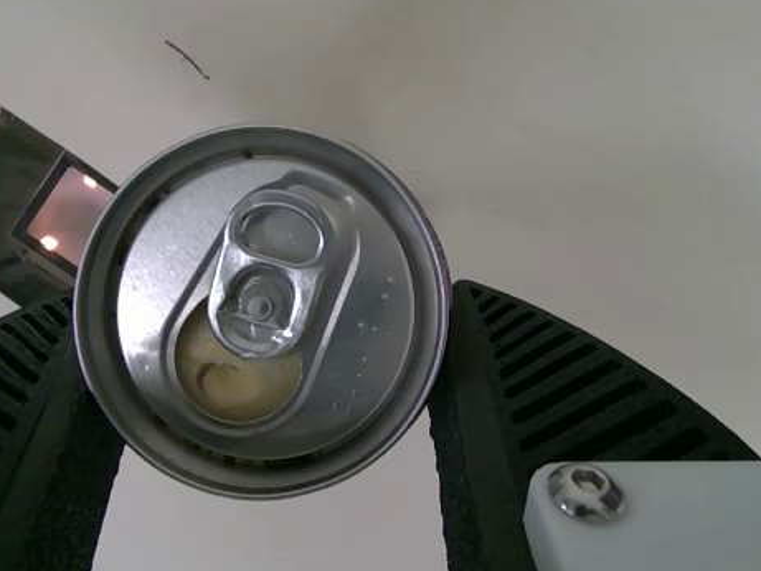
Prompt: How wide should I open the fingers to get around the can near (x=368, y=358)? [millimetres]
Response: 55 millimetres

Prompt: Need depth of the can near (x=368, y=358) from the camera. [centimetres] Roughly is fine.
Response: 10 centimetres

